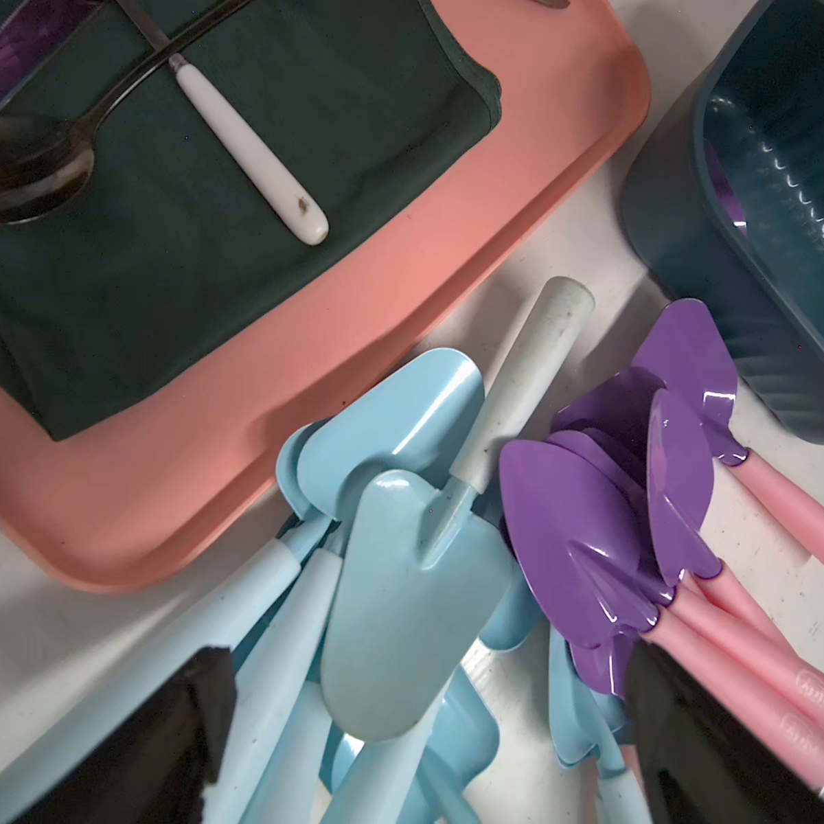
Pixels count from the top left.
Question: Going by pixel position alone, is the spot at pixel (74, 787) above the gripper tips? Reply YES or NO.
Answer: NO.

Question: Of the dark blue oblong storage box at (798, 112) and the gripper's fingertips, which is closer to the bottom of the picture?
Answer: The gripper's fingertips.

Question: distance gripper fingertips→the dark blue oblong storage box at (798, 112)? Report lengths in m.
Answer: 0.391 m.

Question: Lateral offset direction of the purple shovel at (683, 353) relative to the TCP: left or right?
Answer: Right.

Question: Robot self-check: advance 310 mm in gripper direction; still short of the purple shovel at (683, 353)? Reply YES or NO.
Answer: NO.

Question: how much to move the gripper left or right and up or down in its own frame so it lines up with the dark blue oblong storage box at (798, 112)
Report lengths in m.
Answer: Right 0.241 m and up 0.109 m.

